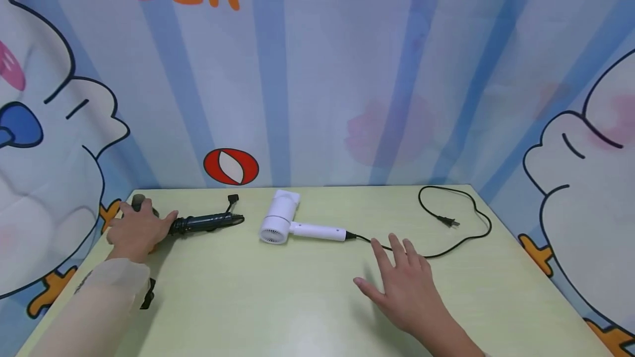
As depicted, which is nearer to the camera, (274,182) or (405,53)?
(405,53)

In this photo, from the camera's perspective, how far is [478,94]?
59.5cm

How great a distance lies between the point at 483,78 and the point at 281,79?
1.475 feet

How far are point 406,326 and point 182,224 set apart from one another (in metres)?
0.49

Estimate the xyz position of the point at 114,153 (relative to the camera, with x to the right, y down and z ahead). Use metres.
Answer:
(-0.492, -0.068, 0.618)

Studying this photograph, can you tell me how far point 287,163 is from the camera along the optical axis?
27.42 inches

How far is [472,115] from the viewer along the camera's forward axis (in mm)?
626

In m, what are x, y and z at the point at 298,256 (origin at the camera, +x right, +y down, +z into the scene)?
(-0.044, 0.187, 0.555)

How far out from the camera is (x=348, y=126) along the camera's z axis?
2.052 ft

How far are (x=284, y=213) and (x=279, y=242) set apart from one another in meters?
0.07

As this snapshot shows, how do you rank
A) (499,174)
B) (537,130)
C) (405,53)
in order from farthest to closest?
1. (499,174)
2. (537,130)
3. (405,53)

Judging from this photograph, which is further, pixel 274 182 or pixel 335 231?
pixel 274 182

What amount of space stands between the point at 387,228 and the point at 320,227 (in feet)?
0.56

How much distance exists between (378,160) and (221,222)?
0.45 metres

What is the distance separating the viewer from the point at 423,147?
69.5 cm

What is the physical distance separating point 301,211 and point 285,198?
0.225 ft

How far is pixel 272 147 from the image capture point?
0.65m

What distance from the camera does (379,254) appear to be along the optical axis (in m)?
0.45

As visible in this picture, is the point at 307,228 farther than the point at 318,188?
No

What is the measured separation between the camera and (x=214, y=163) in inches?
26.40

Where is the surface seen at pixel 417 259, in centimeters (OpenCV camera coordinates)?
(17.1, 15.5, 44.5)

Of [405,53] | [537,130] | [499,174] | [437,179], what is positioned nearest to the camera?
[405,53]

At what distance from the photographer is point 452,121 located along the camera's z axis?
2.086ft
